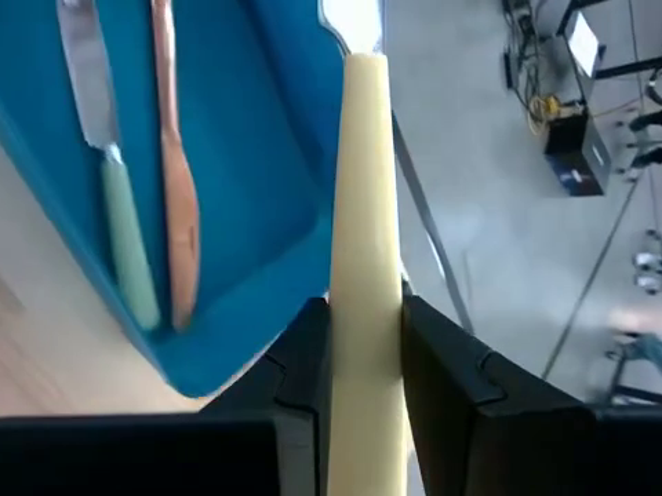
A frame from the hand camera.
Of the two, the slim cream utensil at (366, 179) and the spot at (541, 336), which one is farther back?
A: the spot at (541, 336)
B: the slim cream utensil at (366, 179)
A
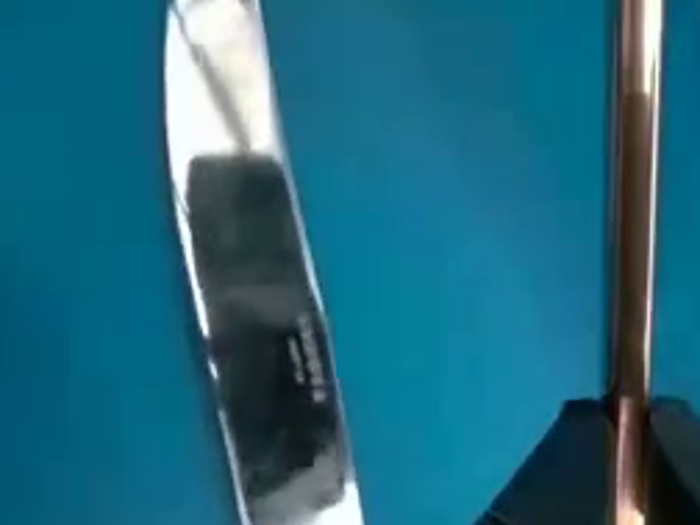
Of the two, the slim copper-coloured utensil at (631, 343) and the metal knife at (248, 287), which one is farther back?
A: the slim copper-coloured utensil
B: the metal knife
B
